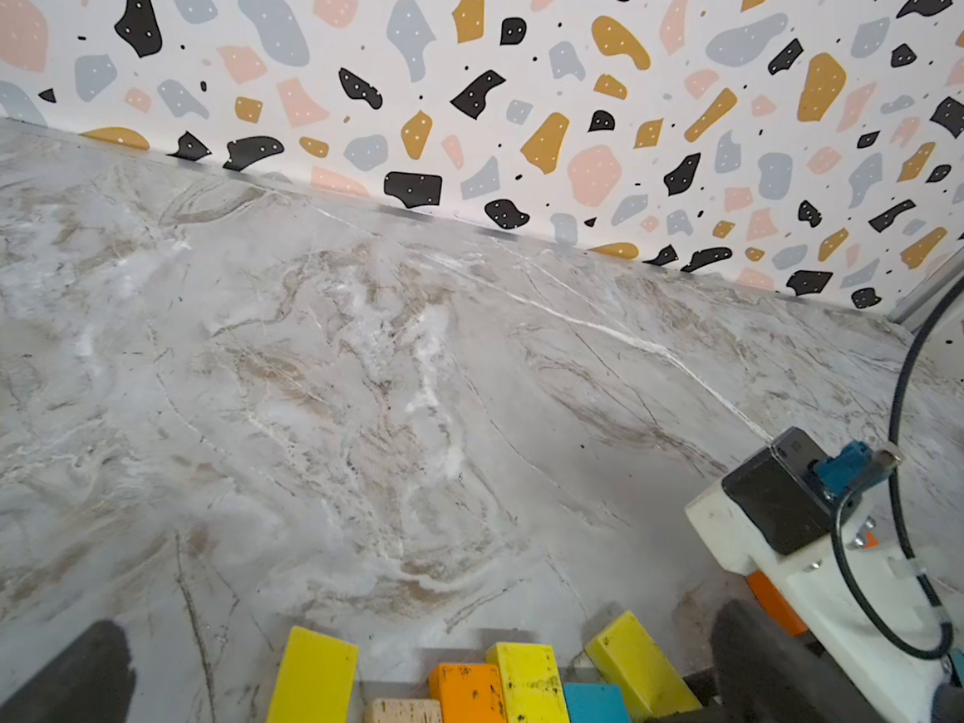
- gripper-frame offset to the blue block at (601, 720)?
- 0.088 meters right, 0.166 meters down and 0.083 meters forward
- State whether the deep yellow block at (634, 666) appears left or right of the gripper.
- right
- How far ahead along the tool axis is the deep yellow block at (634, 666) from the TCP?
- 0.107 meters
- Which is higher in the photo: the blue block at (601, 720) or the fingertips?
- the fingertips
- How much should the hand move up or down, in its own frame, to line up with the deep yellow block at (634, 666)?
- 0.167 meters down
